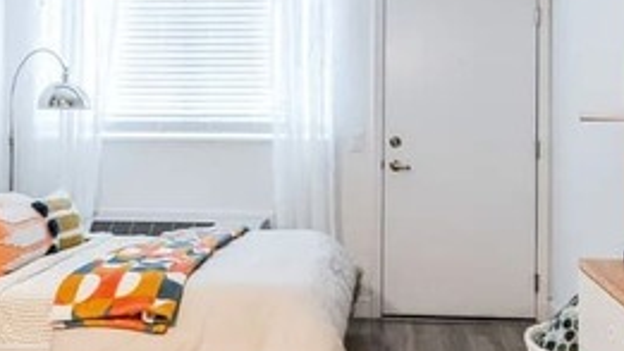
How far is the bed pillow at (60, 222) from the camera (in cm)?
388.9
